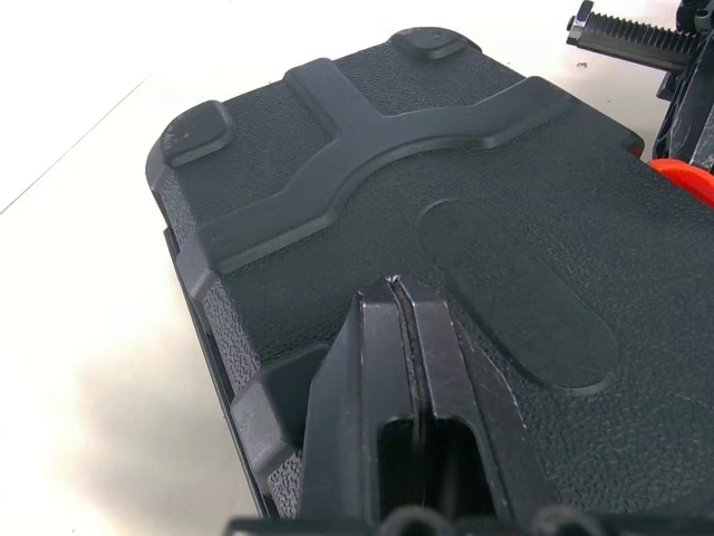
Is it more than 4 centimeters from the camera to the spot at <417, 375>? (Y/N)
Y

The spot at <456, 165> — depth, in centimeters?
13.8 centimeters

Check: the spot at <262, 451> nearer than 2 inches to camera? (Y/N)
N

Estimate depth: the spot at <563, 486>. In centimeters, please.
8.4 centimeters

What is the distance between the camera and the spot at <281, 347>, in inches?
4.1 inches

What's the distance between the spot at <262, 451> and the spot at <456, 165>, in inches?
3.9 inches

